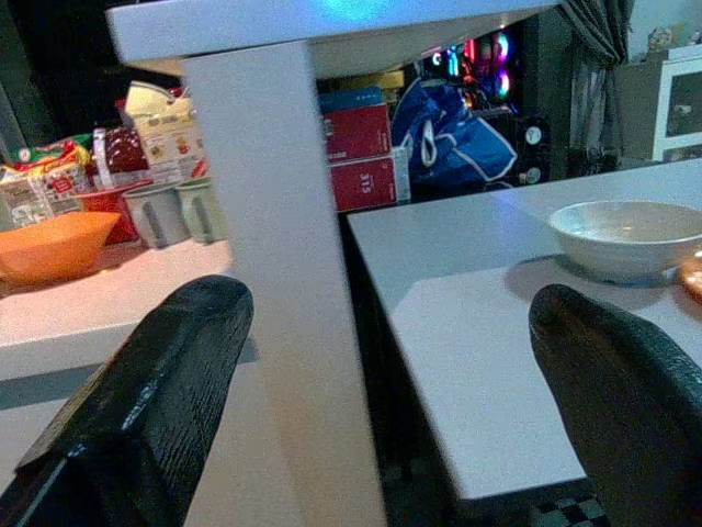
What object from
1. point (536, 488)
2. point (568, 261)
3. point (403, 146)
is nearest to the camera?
point (536, 488)

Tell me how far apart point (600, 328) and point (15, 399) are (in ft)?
1.64

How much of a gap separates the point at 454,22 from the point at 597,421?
34.7cm

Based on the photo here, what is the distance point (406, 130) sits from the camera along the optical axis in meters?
1.01

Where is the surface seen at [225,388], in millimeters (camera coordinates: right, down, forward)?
(-26, 25, 90)

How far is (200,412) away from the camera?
2.96 inches

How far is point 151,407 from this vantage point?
6.0 cm

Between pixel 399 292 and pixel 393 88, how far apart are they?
2.256 ft

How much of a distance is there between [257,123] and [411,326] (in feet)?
0.85

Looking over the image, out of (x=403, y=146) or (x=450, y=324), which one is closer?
(x=450, y=324)

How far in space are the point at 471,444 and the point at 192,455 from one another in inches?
11.03

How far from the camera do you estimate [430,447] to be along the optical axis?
326mm

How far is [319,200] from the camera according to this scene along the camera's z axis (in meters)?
0.35

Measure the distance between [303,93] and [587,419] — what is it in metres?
0.30

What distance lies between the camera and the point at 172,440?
6.6 cm

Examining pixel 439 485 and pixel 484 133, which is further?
pixel 484 133

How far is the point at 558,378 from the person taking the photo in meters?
0.09

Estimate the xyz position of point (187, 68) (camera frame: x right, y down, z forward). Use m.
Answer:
(-0.119, -0.138, 0.311)

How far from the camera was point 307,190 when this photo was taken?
35.0cm

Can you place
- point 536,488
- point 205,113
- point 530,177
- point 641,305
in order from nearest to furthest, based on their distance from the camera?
point 536,488 → point 205,113 → point 641,305 → point 530,177

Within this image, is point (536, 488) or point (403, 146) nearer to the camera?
point (536, 488)

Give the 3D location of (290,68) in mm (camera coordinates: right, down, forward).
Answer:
(-48, -141, 318)

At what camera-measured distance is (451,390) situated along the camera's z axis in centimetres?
37.1
